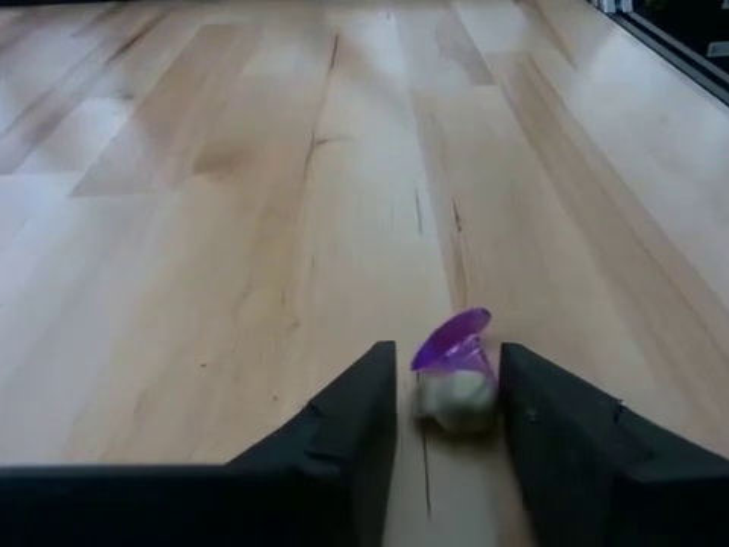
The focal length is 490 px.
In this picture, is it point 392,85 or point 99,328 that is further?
point 392,85

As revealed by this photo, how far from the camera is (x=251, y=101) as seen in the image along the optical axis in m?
0.244

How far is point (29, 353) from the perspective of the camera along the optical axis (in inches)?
5.18

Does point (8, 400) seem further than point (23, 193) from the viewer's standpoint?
No

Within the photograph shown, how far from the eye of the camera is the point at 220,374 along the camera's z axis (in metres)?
0.121

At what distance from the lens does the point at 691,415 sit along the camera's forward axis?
10.0 cm

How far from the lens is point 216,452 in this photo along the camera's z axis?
105mm

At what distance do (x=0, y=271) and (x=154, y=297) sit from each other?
54 millimetres

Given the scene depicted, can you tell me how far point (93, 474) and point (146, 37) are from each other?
364 mm

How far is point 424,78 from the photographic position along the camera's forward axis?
0.826ft

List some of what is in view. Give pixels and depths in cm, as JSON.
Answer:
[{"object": "purple trinket", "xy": [456, 359], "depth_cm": 10.6}]

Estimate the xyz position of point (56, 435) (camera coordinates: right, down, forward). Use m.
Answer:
(-0.067, 0.035, 0.112)

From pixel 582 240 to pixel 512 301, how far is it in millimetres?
36

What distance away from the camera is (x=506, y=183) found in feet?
0.567

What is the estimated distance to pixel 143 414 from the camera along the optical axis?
0.115m

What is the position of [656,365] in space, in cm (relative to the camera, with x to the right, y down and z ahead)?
(6.9, 2.2, 11.0)

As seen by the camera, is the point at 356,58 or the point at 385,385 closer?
the point at 385,385

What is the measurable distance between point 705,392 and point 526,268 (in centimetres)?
5.4
